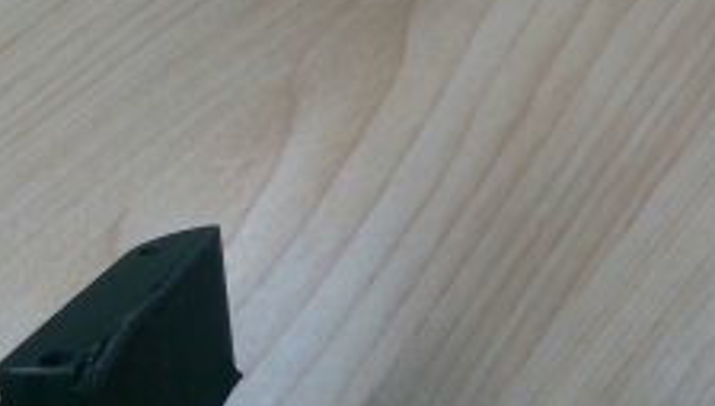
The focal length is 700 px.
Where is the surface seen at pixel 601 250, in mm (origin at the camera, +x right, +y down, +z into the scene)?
(48, 9, 131)

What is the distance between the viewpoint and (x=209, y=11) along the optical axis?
0.598 feet

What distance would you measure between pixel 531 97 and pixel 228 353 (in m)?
0.090

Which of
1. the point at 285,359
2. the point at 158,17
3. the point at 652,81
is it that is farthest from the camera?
the point at 158,17

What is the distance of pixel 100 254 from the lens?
0.485 feet

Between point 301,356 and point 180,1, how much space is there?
103 millimetres

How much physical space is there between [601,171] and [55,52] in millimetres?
134

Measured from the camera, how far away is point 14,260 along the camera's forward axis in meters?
0.150

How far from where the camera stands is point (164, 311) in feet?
0.272

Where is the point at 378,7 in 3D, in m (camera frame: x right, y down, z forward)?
(0.006, -0.048, 0.175)

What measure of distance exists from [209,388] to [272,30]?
0.105 metres

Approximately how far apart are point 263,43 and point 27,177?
0.200ft

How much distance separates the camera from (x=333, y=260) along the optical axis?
0.139 m

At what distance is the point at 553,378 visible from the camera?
0.119 meters

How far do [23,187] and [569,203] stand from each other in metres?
0.117

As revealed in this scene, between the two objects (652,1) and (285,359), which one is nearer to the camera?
(285,359)

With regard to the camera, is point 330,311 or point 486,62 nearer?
point 330,311

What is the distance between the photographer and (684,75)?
0.152m

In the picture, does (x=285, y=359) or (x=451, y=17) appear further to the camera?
(x=451, y=17)

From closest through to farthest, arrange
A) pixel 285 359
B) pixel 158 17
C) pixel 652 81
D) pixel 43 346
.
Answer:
pixel 43 346 → pixel 285 359 → pixel 652 81 → pixel 158 17

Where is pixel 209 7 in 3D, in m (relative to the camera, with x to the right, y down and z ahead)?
(-0.036, -0.048, 0.183)

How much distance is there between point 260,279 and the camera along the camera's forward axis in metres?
0.139

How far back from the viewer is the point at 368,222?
14.3 cm
